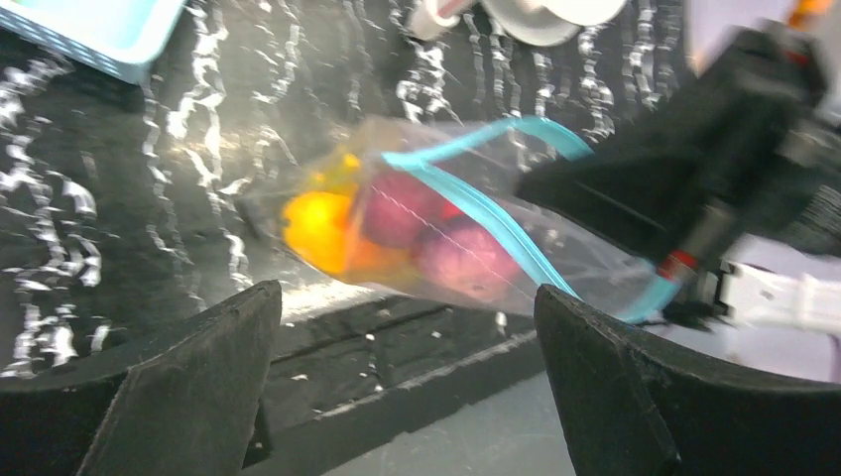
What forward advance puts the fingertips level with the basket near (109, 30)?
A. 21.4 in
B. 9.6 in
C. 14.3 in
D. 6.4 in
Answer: B.
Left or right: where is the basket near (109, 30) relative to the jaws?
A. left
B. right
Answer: A.
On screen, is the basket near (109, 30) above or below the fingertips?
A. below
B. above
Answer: B.
